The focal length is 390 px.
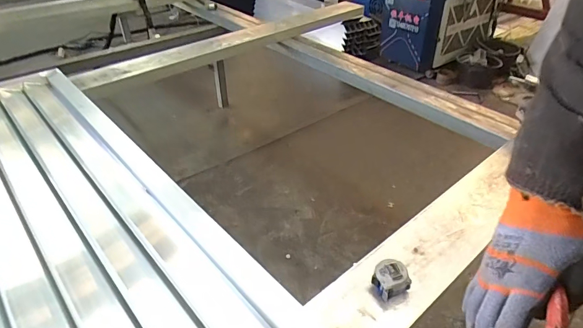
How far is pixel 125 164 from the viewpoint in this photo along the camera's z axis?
970 mm

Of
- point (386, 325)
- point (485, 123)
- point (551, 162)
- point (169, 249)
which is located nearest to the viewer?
point (551, 162)

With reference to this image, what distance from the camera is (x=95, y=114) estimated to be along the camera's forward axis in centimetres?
113.1

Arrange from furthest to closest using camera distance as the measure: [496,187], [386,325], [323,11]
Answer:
[323,11] → [496,187] → [386,325]

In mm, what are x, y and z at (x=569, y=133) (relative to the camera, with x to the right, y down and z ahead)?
(255, -28, 351)

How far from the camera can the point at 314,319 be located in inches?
25.70

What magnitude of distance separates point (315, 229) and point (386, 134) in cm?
69.0

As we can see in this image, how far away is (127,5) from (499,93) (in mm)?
2348

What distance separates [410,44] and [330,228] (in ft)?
5.500

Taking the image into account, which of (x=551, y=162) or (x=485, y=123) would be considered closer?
(x=551, y=162)

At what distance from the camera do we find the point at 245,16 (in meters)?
2.122

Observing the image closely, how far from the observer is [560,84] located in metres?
0.364

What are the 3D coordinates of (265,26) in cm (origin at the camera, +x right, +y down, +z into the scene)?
(-12.1, -65.5, 185.6)

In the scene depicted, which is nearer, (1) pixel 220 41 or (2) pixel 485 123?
(2) pixel 485 123

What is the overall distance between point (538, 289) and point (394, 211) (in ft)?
4.859

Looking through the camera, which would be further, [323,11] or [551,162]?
[323,11]

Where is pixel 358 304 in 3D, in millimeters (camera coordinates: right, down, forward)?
(119, 247, 694)

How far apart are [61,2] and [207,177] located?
1364 mm

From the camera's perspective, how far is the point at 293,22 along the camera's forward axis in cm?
190.4

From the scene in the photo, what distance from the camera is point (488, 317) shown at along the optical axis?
1.153 feet

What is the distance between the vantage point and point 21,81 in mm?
1247

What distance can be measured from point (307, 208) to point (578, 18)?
1.455 m

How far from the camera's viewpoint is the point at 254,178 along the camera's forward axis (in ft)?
6.143
